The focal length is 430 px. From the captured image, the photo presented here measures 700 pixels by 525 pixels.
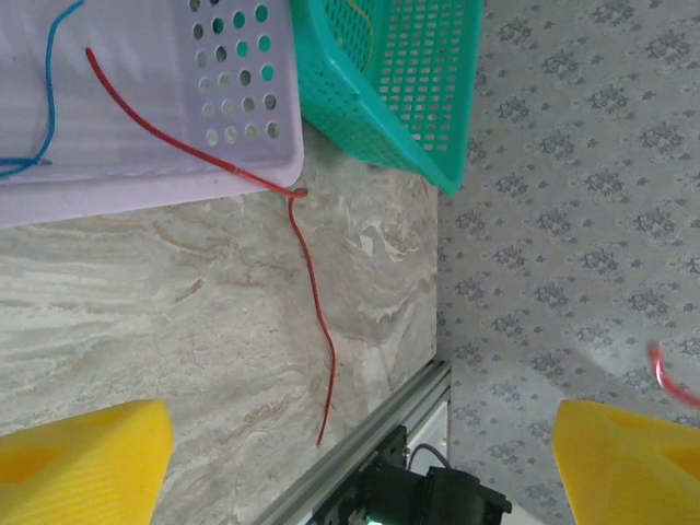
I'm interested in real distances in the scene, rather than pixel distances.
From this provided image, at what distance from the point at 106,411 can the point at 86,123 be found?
185 millimetres

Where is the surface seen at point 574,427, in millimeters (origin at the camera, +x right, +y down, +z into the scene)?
(44, 33, 85)

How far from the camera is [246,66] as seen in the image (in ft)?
0.76

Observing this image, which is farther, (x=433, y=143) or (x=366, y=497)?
(x=366, y=497)

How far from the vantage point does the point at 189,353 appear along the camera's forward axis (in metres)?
0.28

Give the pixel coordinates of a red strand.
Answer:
(312,286)

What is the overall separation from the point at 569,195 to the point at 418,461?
465mm

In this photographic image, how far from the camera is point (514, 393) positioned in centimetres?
72.4

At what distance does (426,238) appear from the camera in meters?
0.63

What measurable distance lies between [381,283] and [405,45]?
0.26 meters

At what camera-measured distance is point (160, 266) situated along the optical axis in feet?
0.84

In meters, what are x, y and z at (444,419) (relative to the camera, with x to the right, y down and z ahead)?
(0.158, 0.276, 0.755)

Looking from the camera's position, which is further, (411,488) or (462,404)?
(462,404)

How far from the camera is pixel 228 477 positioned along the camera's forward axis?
314 millimetres

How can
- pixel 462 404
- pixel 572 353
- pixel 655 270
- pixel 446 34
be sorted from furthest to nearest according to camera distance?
1. pixel 462 404
2. pixel 572 353
3. pixel 655 270
4. pixel 446 34

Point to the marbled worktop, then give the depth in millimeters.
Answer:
(131, 327), 242 millimeters

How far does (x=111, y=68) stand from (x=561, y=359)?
0.70m

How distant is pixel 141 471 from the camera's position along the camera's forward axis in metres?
0.08

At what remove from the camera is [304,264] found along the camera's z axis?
1.246 ft
